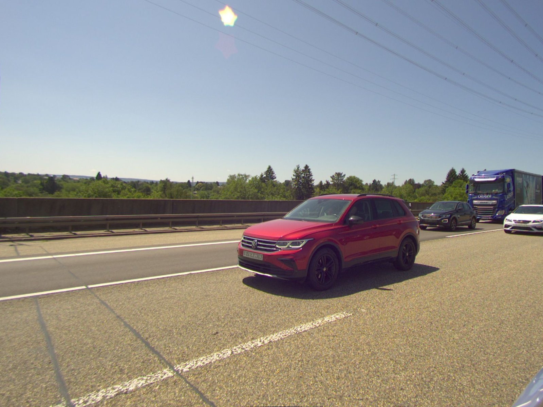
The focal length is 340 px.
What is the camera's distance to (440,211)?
55.6 ft

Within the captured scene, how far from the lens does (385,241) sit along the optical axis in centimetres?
669

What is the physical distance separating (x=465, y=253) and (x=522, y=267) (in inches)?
80.2

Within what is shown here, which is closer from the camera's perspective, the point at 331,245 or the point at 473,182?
the point at 331,245

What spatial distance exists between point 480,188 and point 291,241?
25.3 metres

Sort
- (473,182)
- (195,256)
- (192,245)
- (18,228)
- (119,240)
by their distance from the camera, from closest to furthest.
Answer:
(195,256), (192,245), (119,240), (18,228), (473,182)

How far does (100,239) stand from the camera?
1260 centimetres

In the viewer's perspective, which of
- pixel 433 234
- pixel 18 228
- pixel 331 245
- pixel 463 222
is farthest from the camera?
pixel 463 222

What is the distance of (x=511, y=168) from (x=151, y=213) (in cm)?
2474

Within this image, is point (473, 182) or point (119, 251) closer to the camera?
point (119, 251)

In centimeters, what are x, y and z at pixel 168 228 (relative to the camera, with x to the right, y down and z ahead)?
(-469, 111, 1559)

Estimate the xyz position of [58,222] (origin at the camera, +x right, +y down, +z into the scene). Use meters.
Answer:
(-7.97, 0.68, 12.94)

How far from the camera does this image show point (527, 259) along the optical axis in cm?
849

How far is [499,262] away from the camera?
26.8ft

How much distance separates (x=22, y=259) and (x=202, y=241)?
4.97m

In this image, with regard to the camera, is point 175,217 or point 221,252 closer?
point 221,252

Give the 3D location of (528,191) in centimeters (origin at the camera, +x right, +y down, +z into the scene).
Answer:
(2020, -90, 2574)

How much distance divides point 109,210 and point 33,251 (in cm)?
566

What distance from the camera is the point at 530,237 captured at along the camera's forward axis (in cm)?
1360

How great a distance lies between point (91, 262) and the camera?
8.02 m

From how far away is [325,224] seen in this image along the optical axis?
230 inches

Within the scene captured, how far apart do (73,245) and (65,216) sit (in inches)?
160

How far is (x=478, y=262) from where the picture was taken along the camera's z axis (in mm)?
8128
